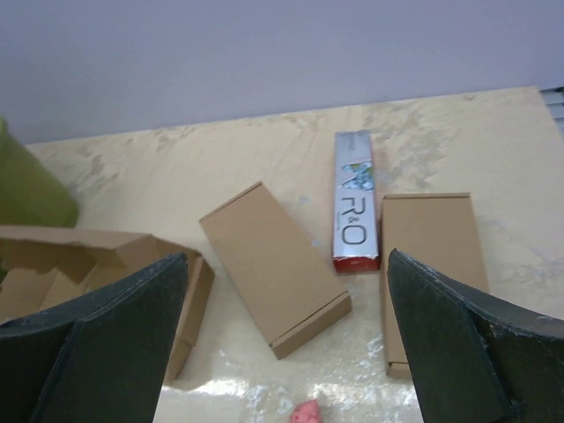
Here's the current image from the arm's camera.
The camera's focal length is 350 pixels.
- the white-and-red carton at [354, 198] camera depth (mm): 403
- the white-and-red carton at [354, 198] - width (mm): 47
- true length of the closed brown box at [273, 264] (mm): 186
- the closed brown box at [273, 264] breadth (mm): 93
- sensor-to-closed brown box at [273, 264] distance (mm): 367
